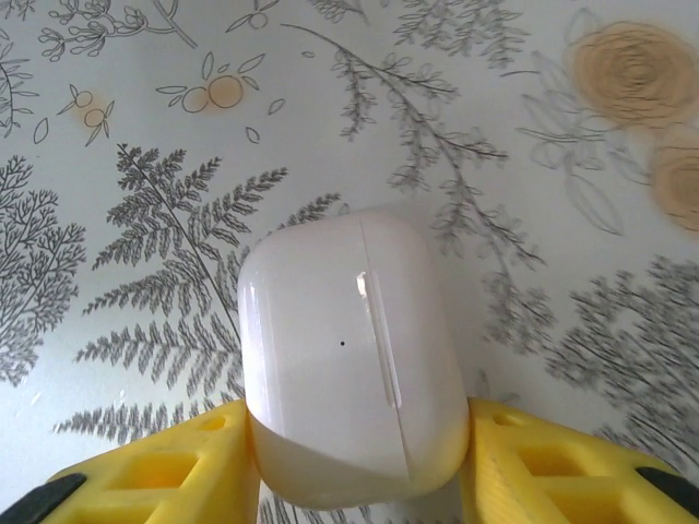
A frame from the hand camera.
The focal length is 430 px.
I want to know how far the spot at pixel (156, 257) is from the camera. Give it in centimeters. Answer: Around 12.2 centimeters
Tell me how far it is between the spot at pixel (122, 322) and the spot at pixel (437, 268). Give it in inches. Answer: Around 3.4 inches
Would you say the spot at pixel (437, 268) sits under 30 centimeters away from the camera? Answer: Yes
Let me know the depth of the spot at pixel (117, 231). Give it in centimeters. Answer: Around 12.5 centimeters
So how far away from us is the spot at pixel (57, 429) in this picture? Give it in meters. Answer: Around 0.109 meters
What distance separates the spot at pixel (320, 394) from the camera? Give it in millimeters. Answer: Around 80 millimeters
